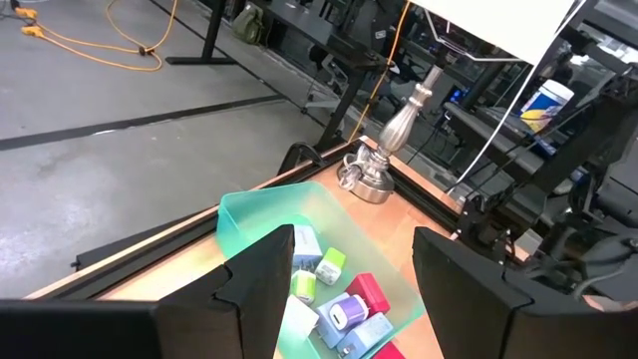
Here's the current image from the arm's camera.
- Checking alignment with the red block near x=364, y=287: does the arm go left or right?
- Right.
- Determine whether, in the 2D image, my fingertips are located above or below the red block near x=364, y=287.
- Above.
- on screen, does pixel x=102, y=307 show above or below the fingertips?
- Below.
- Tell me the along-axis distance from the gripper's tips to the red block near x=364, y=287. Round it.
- 0.26 metres.
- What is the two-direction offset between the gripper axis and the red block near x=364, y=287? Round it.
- Right by 0.04 metres, then down by 0.22 metres.
